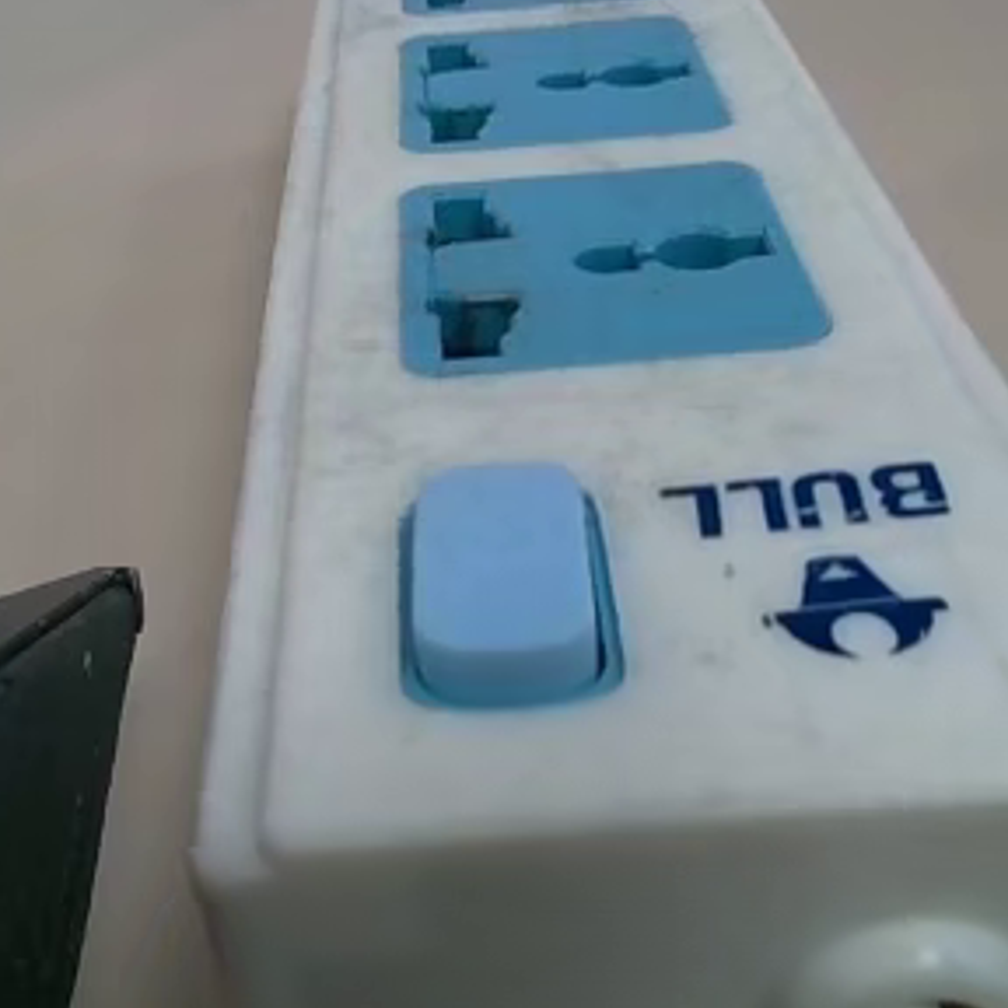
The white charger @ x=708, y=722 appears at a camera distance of 7.1 cm.
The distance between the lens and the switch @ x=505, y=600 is 7.4 cm.
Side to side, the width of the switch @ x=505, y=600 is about 1.0 cm.
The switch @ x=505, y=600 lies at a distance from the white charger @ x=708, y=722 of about 1.2 cm.
